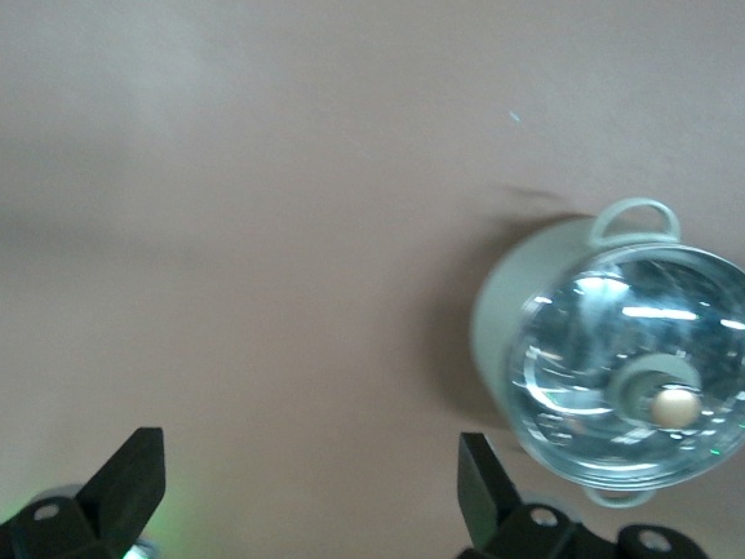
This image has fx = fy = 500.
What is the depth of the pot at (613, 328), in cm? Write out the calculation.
Real span ≈ 27.0 cm
Edges: (564, 222), (691, 476)
Apparent span = √((691 - 564)² + (476 - 222)²) = 284 px
Distance = focal length × real span / apparent span = 500 × 27.0 / 284 = 47.5 cm
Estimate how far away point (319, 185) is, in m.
0.55
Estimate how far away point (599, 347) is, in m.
0.45
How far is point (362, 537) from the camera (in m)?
0.66
